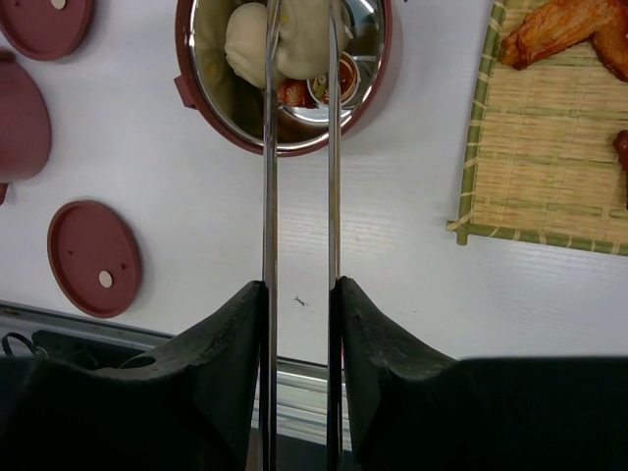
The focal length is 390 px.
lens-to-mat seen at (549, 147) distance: 28.5 centimetres
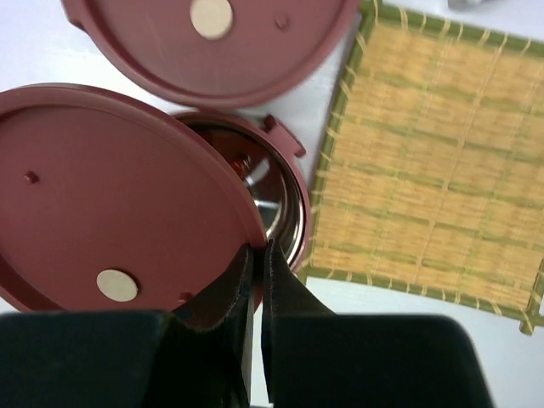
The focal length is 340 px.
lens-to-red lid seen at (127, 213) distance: 14.7 centimetres
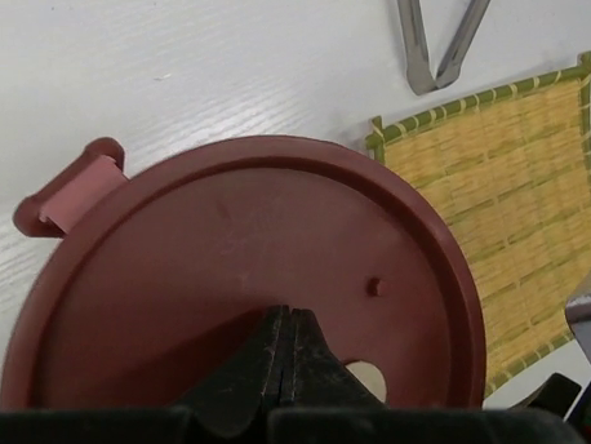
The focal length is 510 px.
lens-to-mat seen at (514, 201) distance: 38.3 centimetres
